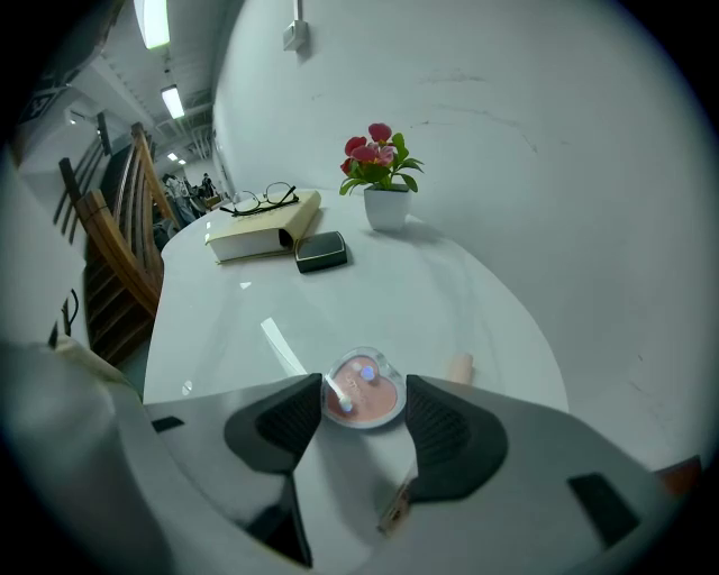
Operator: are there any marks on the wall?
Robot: yeah, the white wall has some dark scuffs and scratches on it.
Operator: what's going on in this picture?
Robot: a gripper is reaching toward a round-ish pink compact on a white table, with a book, glasses, a dark case and a potted flower further back.
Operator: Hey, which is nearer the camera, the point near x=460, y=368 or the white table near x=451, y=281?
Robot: The point near x=460, y=368.
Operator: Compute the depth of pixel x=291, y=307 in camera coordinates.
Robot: 174 mm.
